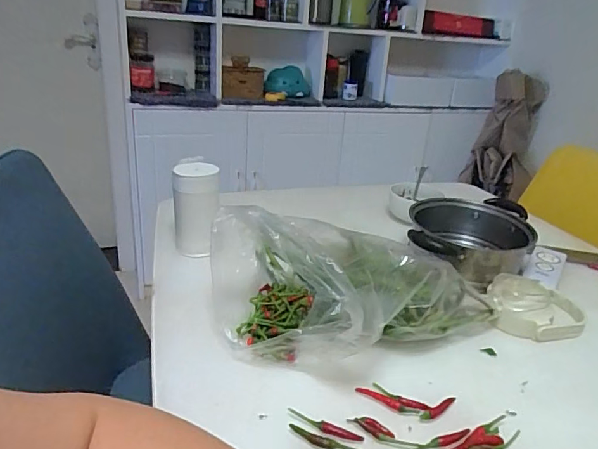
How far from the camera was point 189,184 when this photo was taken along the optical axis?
675 millimetres

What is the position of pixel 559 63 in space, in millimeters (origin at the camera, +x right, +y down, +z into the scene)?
(1001, -621, 1704)

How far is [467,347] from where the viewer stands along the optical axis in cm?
56.4

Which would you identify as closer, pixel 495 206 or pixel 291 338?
pixel 291 338

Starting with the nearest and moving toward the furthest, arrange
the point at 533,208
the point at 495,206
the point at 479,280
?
the point at 479,280 → the point at 495,206 → the point at 533,208

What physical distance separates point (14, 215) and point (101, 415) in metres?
0.347

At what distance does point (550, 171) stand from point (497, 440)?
0.697m

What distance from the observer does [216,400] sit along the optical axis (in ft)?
1.553

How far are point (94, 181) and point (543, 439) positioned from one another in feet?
6.414

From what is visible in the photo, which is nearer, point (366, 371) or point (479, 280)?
point (366, 371)

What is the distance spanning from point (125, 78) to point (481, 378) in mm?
1510

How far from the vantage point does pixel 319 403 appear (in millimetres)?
467

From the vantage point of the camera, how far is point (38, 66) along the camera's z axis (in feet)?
5.640

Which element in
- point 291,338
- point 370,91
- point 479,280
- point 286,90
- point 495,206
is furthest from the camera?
point 370,91

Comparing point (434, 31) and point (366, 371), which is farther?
point (434, 31)

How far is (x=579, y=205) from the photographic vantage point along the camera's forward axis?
87.0cm

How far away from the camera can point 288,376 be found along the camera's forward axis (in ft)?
1.648

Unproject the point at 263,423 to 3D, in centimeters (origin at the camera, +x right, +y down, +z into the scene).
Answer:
(-3.3, 18.9, 44.9)

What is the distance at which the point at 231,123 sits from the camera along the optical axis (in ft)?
5.433

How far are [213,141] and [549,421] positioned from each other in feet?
4.565

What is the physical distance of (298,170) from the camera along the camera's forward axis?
1.917 metres

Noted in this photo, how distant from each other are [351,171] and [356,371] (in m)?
1.468

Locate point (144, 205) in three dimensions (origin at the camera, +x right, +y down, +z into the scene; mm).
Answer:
(-619, -77, 1871)
